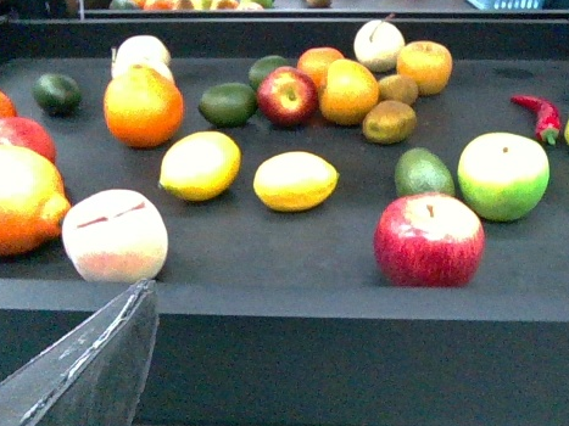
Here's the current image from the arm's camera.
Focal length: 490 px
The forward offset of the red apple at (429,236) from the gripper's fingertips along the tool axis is 0.211 m.
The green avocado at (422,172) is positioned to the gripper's right.
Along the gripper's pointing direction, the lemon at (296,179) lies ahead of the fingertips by 0.343 m.
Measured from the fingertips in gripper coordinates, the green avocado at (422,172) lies 0.088 m to the right, 0.154 m down and 0.348 m forward.
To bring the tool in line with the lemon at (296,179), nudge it left.
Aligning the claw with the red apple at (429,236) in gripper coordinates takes 0.068 m to the right and 0.134 m down.
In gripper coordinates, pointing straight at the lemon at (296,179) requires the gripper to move down.
